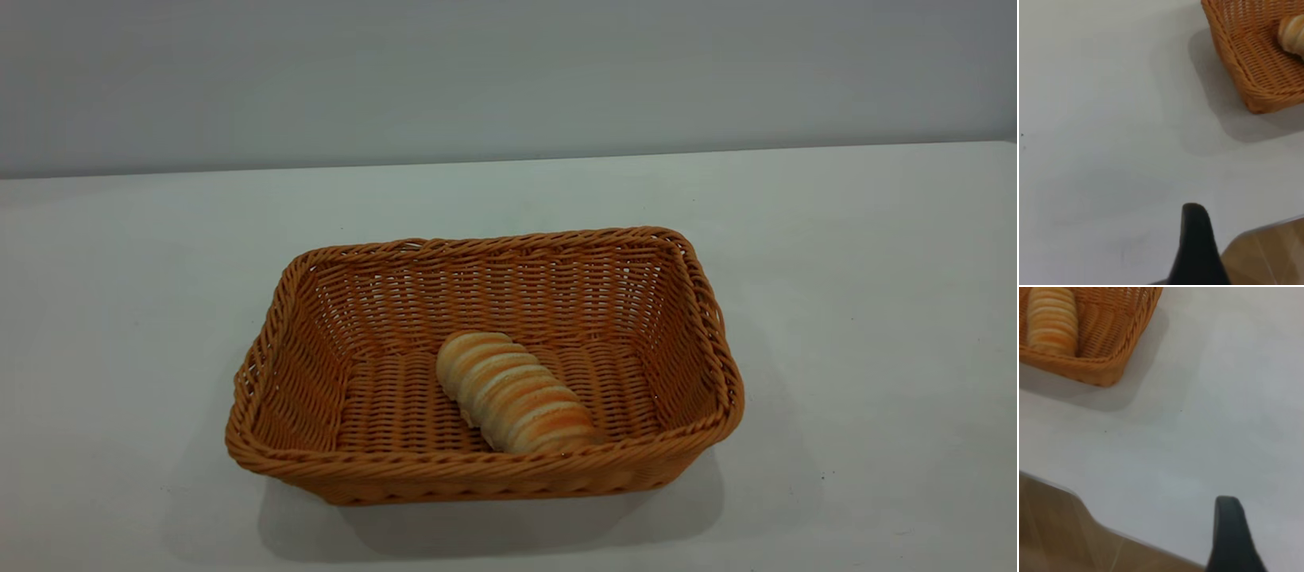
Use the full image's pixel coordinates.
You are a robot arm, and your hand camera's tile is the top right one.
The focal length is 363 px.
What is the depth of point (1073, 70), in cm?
53.0
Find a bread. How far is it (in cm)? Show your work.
Position in the image: (1300, 35)
Edge pixels: (1299, 15), (1299, 55)
Span in the image = 55 − 15 = 40 px
Real span ≈ 5.2 cm
Depth = focal length × real span ÷ span in the image = 363 × 5.2 ÷ 40 = 47.2 cm
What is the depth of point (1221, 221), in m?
0.42
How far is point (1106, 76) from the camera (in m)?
0.52
